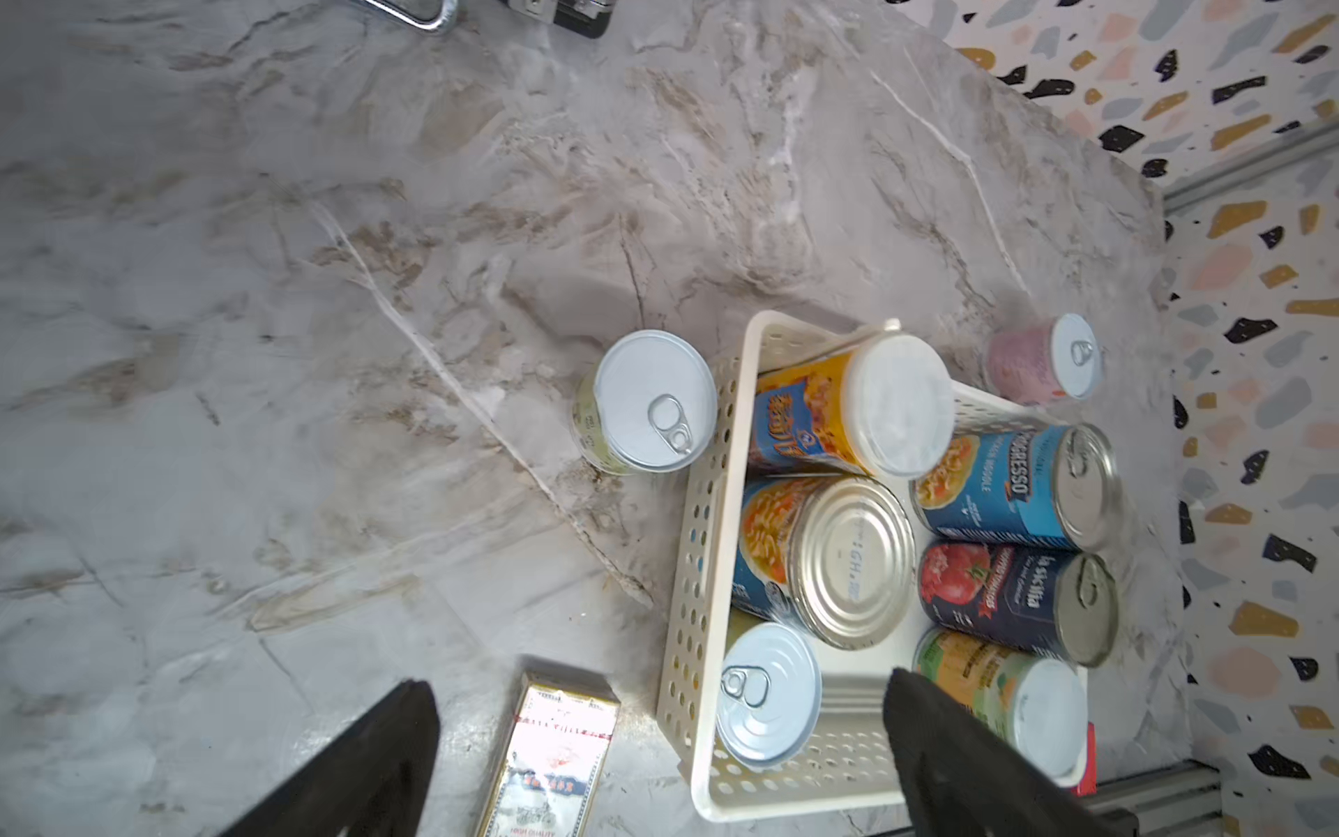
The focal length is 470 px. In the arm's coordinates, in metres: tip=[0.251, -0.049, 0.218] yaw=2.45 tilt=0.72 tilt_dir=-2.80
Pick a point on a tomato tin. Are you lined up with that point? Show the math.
Tomato tin: pixel (1029, 597)
Spot straight below the gripper: (520, 570)
Error right in the picture ~ 0.333 m
Error up in the picture ~ -0.024 m
Picture right, in the arm's axes = (cos(yaw), sin(yaw)) = (cos(2.45), sin(2.45)) = (-0.770, 0.638)
Picture up, in the arm's axes = (-sin(yaw), cos(yaw)) = (-0.638, -0.770)
Move = error right * picture right + error up * picture up = 0.333 * (-0.770, 0.638) + (-0.024) * (-0.638, -0.770) = (-0.241, 0.231) m
Goal = tip + move = (0.251, -0.049) + (-0.241, 0.231) = (0.010, 0.182) m
Distance to move = sqrt((-0.241)**2 + 0.231**2) = 0.334 m
Lined up (within 0.02 m)? 0.334 >= 0.02, so no
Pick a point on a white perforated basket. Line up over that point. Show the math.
White perforated basket: pixel (844, 774)
Spot straight below the gripper: (520, 570)
Error right in the picture ~ 0.187 m
Error up in the picture ~ -0.116 m
Picture right, in the arm's axes = (cos(yaw), sin(yaw)) = (cos(2.45), sin(2.45)) = (-0.770, 0.638)
Picture up, in the arm's axes = (-sin(yaw), cos(yaw)) = (-0.638, -0.770)
Move = error right * picture right + error up * picture up = 0.187 * (-0.770, 0.638) + (-0.116) * (-0.638, -0.770) = (-0.070, 0.209) m
Goal = tip + move = (0.251, -0.049) + (-0.070, 0.209) = (0.181, 0.160) m
Distance to move = sqrt((-0.070)**2 + 0.209**2) = 0.220 m
Lined up before moving (within 0.02 m)? 0.220 >= 0.02, so no
